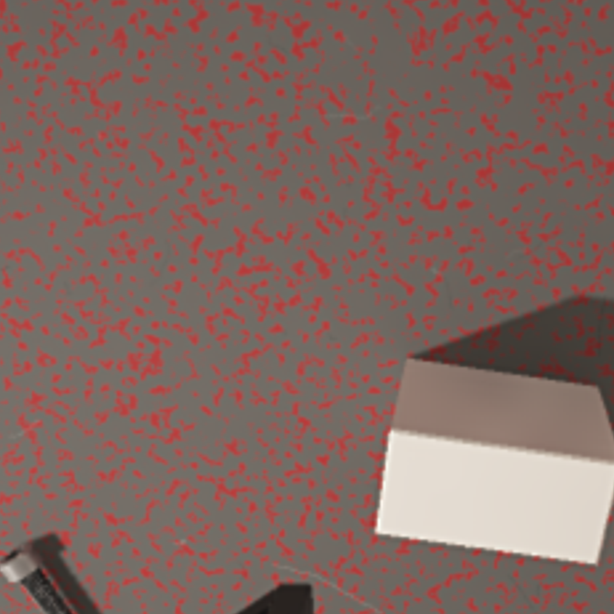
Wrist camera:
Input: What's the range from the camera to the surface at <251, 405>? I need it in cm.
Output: It's roughly 29.3 centimetres from the lens.
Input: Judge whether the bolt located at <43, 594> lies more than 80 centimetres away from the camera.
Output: No.
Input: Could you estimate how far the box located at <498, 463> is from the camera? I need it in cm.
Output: Roughly 22.5 centimetres from the viewpoint.
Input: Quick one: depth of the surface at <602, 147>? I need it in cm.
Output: The surface at <602, 147> sits about 24.2 centimetres away.
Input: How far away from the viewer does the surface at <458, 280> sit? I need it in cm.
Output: Approximately 26.4 centimetres.
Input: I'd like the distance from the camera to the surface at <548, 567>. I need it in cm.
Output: 29.2 centimetres, roughly.
